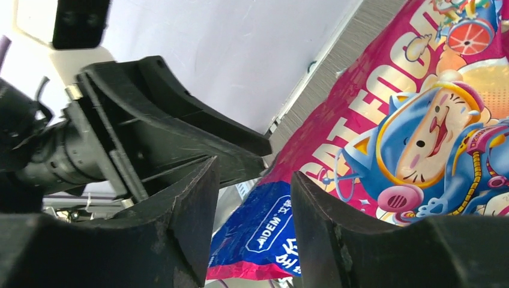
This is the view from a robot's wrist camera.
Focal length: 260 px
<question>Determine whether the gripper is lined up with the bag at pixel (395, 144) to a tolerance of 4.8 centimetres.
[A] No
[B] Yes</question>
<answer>[A] No</answer>
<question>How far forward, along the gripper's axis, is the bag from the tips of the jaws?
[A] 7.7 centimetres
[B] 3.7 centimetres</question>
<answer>[B] 3.7 centimetres</answer>
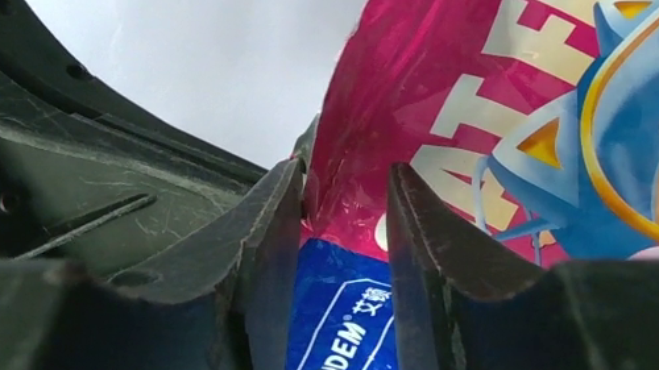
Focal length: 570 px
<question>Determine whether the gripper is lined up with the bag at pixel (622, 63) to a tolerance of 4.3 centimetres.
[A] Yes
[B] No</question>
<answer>[B] No</answer>
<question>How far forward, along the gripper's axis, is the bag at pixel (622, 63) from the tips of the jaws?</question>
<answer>0.9 centimetres</answer>
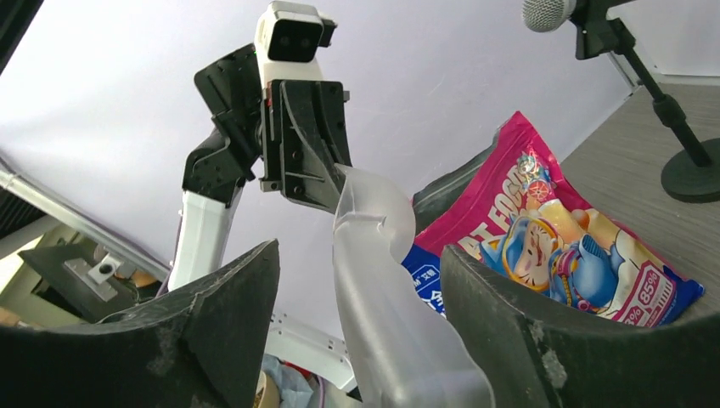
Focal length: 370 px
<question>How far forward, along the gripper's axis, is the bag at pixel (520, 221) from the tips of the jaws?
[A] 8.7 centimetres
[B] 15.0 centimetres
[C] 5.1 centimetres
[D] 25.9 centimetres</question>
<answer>[B] 15.0 centimetres</answer>
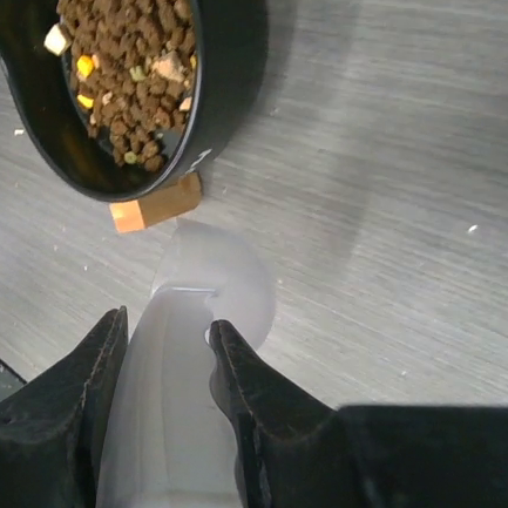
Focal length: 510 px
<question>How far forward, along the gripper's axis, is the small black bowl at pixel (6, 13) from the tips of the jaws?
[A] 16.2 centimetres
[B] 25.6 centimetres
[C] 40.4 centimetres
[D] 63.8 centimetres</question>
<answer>[A] 16.2 centimetres</answer>
